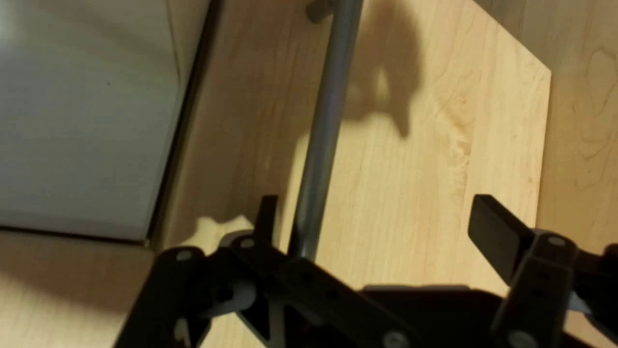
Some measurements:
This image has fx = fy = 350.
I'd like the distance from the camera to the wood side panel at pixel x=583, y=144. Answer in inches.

11.8 inches

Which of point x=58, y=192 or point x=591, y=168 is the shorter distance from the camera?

point x=58, y=192

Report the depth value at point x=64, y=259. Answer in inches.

4.8 inches

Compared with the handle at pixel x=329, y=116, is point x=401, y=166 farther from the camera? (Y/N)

Y

